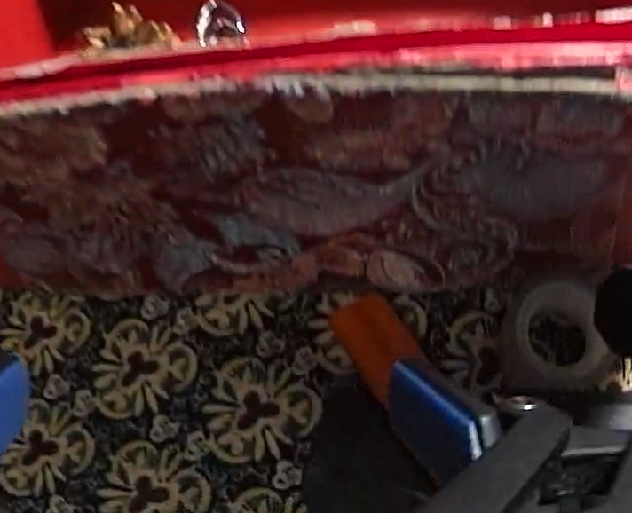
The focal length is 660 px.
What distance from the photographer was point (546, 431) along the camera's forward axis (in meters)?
0.091

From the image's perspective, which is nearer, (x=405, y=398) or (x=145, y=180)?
(x=405, y=398)

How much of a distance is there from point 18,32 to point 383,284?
207 millimetres

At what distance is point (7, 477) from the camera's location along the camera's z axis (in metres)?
0.222

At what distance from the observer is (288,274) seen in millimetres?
222

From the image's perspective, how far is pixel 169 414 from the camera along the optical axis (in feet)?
0.755

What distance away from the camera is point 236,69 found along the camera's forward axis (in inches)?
5.36

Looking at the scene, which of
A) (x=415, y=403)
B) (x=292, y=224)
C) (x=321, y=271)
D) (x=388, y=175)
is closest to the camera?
(x=415, y=403)

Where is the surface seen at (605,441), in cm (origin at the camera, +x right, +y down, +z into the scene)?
(4.5, 2.8, 9.1)

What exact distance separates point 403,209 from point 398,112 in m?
0.042

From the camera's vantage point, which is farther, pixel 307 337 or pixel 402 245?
pixel 307 337

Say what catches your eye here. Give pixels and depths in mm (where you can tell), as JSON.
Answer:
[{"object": "small tape roll", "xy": [556, 333], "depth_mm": 227}, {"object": "small metal clip", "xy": [220, 26]}, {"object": "patterned tablecloth", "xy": [155, 414], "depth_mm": 231}, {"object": "pine cone", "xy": [126, 29], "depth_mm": 262}]

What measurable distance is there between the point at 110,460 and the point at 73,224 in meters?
0.089

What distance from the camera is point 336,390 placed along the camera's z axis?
228 mm

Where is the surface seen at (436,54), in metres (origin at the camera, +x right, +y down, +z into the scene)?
(0.026, -0.041, 0.132)

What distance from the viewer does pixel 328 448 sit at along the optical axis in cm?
21.9

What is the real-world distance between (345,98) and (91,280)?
0.452 ft

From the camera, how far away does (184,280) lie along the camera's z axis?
9.12 inches
